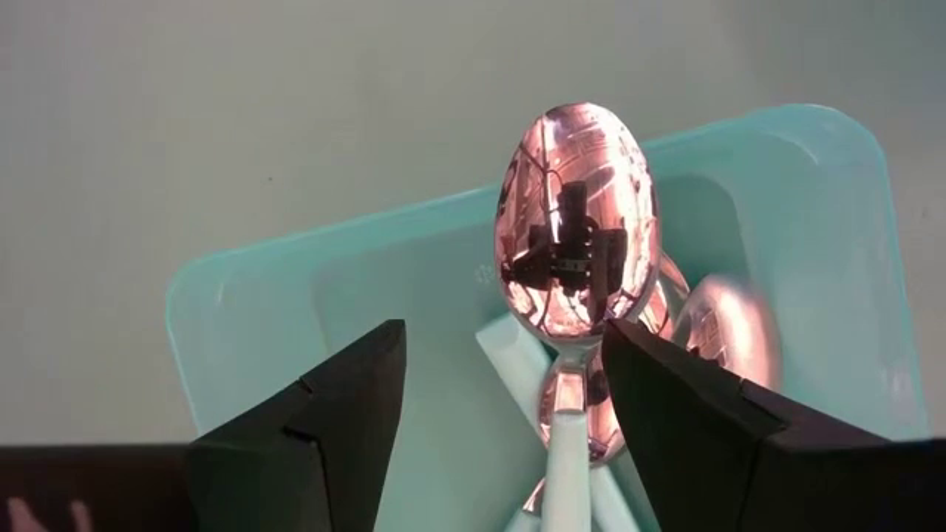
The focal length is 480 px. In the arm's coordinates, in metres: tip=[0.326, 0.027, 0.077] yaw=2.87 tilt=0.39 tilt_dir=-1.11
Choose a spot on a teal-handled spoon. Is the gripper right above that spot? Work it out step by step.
Teal-handled spoon: pixel (575, 235)
Going straight down, the gripper lands at: (527, 333)
Error right in the image ≈ 0.012 m
Error up in the image ≈ 0.024 m
Image right, in the arm's axes = (cos(yaw), sin(yaw)) = (cos(2.87), sin(2.87)) = (-0.963, 0.268)
Image up, in the arm's axes = (-sin(yaw), cos(yaw)) = (-0.268, -0.963)
Move = error right * image right + error up * image up = 0.012 * (-0.963, 0.268) + 0.024 * (-0.268, -0.963) = (-0.018, -0.020) m
Target = tip + move = (0.326, 0.027) + (-0.018, -0.020) = (0.308, 0.007) m
Length of the move = sqrt((-0.018)^2 + (-0.020)^2) = 0.027 m
Lined up (within 0.02 m)? 0.027 >= 0.02, so no
